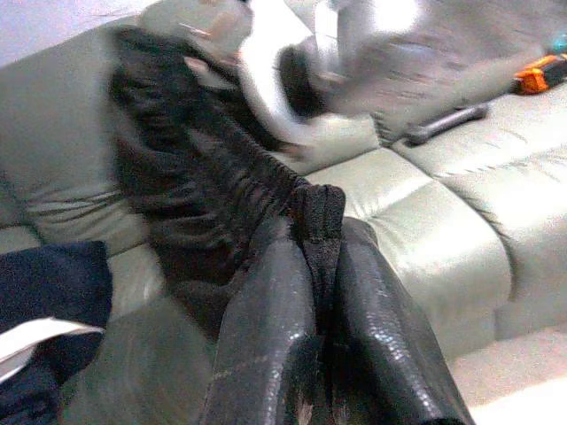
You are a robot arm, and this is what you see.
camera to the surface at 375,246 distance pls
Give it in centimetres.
It's 7.8 cm away.
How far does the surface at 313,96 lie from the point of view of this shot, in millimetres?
Estimated at 195 mm.
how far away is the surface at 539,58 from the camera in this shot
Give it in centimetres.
Approximately 94.1 cm.
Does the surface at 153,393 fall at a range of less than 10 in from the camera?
no
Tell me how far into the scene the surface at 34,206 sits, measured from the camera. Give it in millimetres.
That's 890 mm.
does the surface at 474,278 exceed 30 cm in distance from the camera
yes
